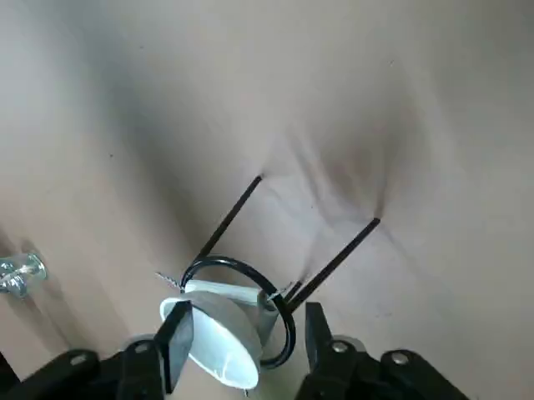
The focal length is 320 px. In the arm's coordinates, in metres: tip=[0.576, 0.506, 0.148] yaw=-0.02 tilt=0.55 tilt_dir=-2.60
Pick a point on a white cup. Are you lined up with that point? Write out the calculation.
White cup: pixel (219, 340)
Spot straight below the gripper: (337, 206)
Offset right in the picture ≈ -0.014 m
Offset up in the picture ≈ -0.015 m
Picture right, in the arm's axes = (cos(yaw), sin(yaw)) = (cos(-0.02), sin(-0.02)) = (1.000, -0.020)
Picture up, in the arm's axes = (-sin(yaw), cos(yaw)) = (0.020, 1.000)
Move = offset right × picture right + offset up × picture up = -0.014 × (1.000, -0.020) + (-0.015) × (0.020, 1.000) = (-0.014, -0.015) m
Goal = tip + move = (0.576, 0.506) + (-0.014, -0.015) = (0.562, 0.491) m
Length of the move = √((-0.014)² + (-0.015)²) = 0.021 m
Lined up (within 0.02 m)? 0.021 ≥ 0.02, so no
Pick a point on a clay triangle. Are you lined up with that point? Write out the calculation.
Clay triangle: pixel (220, 290)
Spot straight below the gripper: (337, 206)
Offset right in the picture ≈ -0.031 m
Offset up in the picture ≈ -0.010 m
Picture right, in the arm's axes = (cos(yaw), sin(yaw)) = (cos(-0.02), sin(-0.02)) = (1.000, -0.020)
Picture up, in the arm's axes = (-sin(yaw), cos(yaw)) = (0.020, 1.000)
Move = offset right × picture right + offset up × picture up = -0.031 × (1.000, -0.020) + (-0.010) × (0.020, 1.000) = (-0.031, -0.009) m
Goal = tip + move = (0.576, 0.506) + (-0.031, -0.009) = (0.545, 0.497) m
Length of the move = √((-0.031)² + (-0.009)²) = 0.032 m
Lined up (within 0.02 m)? 0.032 ≥ 0.02, so no
